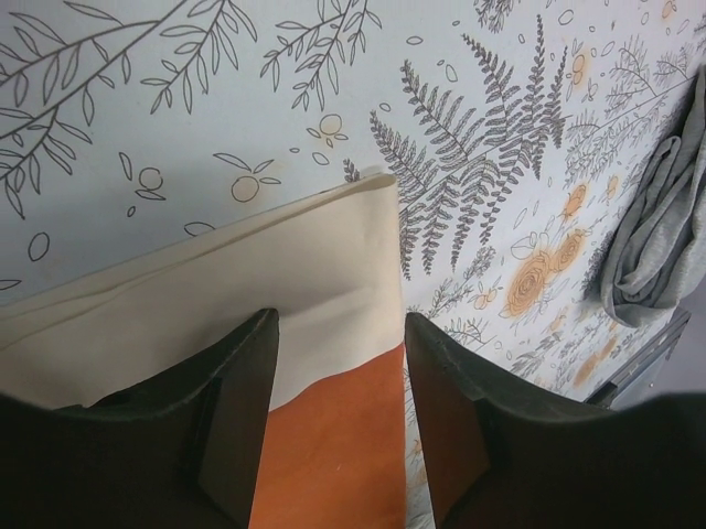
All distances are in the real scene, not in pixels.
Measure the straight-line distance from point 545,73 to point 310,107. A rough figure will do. 12cm.
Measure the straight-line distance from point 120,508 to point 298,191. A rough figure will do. 10cm.
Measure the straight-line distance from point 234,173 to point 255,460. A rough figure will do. 8cm.
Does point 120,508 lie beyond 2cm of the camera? Yep.
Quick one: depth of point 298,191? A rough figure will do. 14cm.
